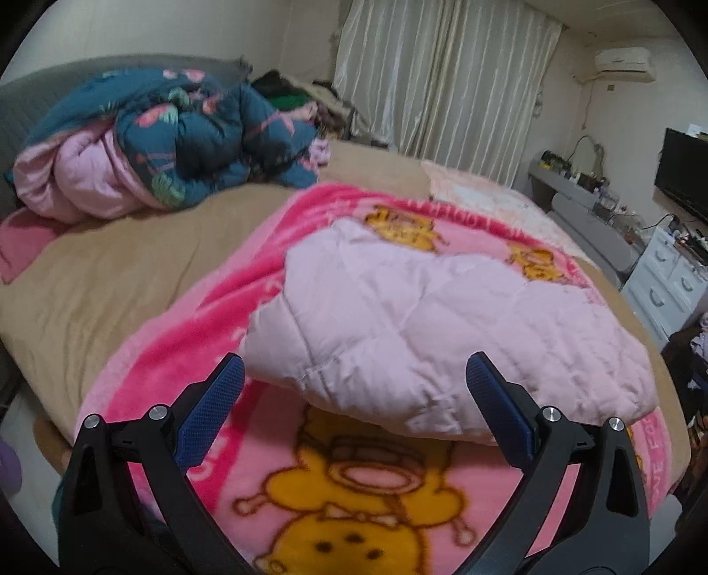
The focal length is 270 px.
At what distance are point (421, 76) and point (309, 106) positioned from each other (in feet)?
3.947

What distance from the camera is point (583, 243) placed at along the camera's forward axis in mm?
1485

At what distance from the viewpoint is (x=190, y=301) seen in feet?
1.116

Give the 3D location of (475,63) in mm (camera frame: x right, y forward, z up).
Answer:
(1215, 1859, 2173)

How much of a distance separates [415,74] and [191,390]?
2.933 m

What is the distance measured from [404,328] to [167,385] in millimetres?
256

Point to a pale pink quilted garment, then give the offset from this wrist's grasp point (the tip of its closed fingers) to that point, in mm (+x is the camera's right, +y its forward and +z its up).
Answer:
(425, 319), offset (66, 109, 1)

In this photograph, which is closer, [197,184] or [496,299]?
[496,299]

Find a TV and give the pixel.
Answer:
(686, 177)

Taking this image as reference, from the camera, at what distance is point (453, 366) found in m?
0.203

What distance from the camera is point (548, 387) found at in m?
0.201

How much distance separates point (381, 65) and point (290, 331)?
9.603 feet

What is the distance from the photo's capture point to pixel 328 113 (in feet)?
6.669

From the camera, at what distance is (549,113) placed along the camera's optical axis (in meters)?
1.976

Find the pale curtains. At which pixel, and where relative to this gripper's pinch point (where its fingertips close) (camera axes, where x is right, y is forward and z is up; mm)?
[443, 80], offset (881, 1894, 2008)

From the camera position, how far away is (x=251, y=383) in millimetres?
257

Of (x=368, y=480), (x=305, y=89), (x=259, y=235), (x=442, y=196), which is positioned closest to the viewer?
(x=368, y=480)

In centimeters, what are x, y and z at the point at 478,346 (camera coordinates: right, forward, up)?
(11.0, 21.6, -5.6)

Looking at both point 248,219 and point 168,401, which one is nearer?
point 168,401

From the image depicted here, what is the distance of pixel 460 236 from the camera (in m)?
0.681

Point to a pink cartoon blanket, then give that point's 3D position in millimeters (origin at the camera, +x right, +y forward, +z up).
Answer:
(354, 500), at (1, 182, -192)
